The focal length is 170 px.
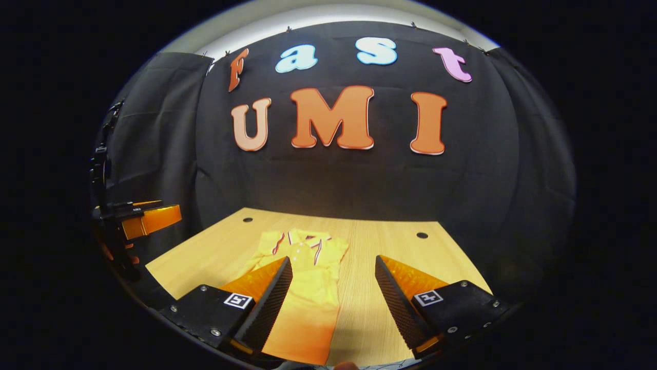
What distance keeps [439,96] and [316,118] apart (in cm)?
56.2

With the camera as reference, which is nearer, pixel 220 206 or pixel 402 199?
pixel 402 199

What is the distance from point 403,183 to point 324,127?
437mm

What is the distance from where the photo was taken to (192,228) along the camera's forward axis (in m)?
0.827

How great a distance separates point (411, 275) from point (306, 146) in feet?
2.277

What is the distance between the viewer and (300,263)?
424 mm

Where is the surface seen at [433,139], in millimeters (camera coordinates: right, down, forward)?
(434, -234, 556)

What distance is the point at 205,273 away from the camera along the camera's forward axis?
12.32 inches

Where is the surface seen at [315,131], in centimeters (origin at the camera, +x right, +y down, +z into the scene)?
(-5.8, -28.5, 67.3)

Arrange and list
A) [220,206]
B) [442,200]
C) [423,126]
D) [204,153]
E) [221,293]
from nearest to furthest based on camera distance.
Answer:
1. [221,293]
2. [423,126]
3. [442,200]
4. [204,153]
5. [220,206]

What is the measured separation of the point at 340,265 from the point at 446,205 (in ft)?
1.947

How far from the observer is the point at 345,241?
1.866 ft

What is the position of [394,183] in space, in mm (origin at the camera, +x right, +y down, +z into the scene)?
(285, -30, 675)

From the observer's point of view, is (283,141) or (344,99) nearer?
(344,99)

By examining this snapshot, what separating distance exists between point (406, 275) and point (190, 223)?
1260 mm

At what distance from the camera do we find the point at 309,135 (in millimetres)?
685

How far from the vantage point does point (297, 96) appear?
2.040ft

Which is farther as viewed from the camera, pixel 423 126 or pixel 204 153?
pixel 204 153

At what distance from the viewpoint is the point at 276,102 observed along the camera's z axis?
65.7cm

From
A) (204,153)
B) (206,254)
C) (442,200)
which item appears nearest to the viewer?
(206,254)

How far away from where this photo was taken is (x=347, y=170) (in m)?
0.709

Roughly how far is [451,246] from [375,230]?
330 mm

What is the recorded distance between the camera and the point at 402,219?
2.405ft
